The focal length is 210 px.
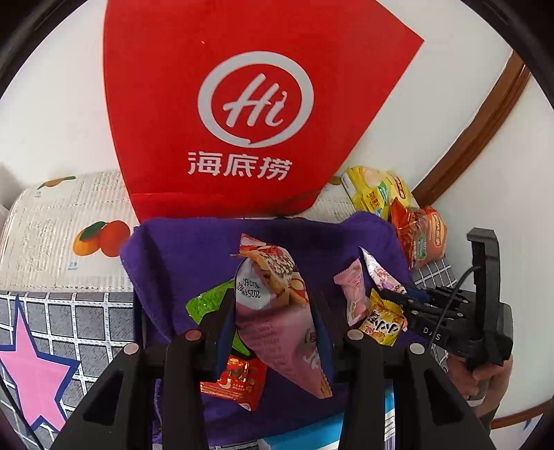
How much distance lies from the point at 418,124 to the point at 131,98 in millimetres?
474

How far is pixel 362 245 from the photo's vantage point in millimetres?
279

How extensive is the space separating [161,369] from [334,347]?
6.6 cm

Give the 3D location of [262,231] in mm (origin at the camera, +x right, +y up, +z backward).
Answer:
(-10, 9, -227)

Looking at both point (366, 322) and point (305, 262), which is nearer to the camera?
point (366, 322)

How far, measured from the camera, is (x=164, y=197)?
0.19m

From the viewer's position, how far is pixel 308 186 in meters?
0.23

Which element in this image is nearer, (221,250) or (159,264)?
(159,264)

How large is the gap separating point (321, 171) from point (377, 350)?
18.8cm

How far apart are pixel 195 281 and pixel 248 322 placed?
12.0 centimetres

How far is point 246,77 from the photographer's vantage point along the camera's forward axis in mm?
108

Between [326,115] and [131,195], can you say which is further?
[131,195]

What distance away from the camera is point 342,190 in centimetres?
36.7

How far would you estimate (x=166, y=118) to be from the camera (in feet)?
0.40

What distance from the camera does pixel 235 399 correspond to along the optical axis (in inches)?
5.46

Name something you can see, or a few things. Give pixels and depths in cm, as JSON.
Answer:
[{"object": "pink panda snack packet", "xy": [273, 304], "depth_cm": 9.6}, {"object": "green packet", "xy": [208, 304], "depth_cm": 16.8}, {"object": "purple cloth", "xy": [194, 249], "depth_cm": 20.2}, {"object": "red Haidilao paper bag", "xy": [242, 104], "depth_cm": 12.7}, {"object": "small red packet", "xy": [239, 380], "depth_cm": 14.8}]

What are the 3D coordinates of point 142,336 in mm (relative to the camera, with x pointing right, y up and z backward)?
(-109, -81, -141)

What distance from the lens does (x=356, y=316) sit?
0.23m
